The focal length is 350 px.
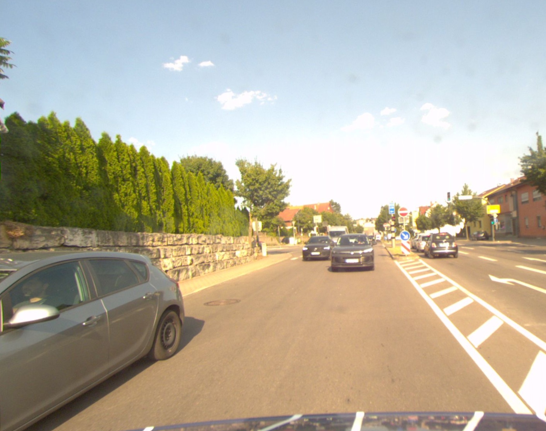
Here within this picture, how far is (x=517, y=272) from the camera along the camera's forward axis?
11.0m

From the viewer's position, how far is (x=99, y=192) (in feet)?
38.5

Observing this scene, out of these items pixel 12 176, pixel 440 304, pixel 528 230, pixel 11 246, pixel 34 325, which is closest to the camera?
pixel 34 325

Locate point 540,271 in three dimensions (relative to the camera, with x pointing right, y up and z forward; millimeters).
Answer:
(9858, -2042, 10902)

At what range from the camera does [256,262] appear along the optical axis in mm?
24157

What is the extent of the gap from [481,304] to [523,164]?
2226 centimetres

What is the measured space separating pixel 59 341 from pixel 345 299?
6.41 m

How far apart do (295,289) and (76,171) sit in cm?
680

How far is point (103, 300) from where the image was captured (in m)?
4.27

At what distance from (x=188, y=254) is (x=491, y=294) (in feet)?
39.9

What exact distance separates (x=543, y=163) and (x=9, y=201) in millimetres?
28210

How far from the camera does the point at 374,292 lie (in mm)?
9521

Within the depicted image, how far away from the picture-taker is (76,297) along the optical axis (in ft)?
12.7

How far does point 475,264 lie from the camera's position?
49.2 feet

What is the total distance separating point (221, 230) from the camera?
21.8 metres

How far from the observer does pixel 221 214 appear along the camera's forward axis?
2251 cm

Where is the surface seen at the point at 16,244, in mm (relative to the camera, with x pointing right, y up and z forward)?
(-4897, -640, 8567)

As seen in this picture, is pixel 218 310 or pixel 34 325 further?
pixel 218 310

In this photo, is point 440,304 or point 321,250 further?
point 321,250

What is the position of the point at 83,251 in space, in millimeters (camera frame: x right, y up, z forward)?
(-4601, -980, 10544)

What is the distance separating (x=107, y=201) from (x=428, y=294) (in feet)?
32.5

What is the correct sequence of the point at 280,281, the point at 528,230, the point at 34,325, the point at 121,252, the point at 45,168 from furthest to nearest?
the point at 528,230
the point at 280,281
the point at 121,252
the point at 45,168
the point at 34,325

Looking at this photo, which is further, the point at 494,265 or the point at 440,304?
the point at 494,265
